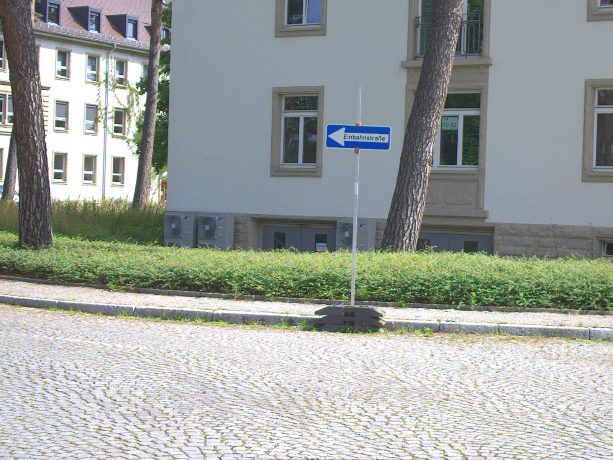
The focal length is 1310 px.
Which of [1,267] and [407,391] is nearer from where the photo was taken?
[407,391]

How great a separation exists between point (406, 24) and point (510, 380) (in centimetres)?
2122

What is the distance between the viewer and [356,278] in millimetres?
18147

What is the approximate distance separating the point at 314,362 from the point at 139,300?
5919mm

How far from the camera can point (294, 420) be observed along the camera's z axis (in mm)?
8956

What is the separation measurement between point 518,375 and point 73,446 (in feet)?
16.6

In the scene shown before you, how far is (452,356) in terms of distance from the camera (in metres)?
13.2

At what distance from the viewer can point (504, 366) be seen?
41.1 feet

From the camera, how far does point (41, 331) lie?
46.7ft

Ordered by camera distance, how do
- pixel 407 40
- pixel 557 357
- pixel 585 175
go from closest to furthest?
1. pixel 557 357
2. pixel 585 175
3. pixel 407 40

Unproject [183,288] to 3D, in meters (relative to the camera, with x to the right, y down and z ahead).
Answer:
(-1.75, 0.83, 18.68)

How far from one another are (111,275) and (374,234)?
12971 mm

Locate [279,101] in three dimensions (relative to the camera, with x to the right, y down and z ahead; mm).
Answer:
(-691, -3275, 33693)

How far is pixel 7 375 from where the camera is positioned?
35.2 feet

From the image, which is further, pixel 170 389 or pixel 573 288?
pixel 573 288

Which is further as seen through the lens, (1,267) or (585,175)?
(585,175)

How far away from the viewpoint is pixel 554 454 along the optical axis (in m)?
7.99

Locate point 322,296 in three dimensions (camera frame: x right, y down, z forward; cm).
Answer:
(22, 90, 1806)

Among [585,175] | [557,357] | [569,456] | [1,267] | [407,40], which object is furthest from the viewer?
[407,40]

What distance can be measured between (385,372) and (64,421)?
12.1 feet

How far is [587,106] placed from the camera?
95.4 feet

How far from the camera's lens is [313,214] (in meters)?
33.1

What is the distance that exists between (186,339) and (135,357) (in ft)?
6.21
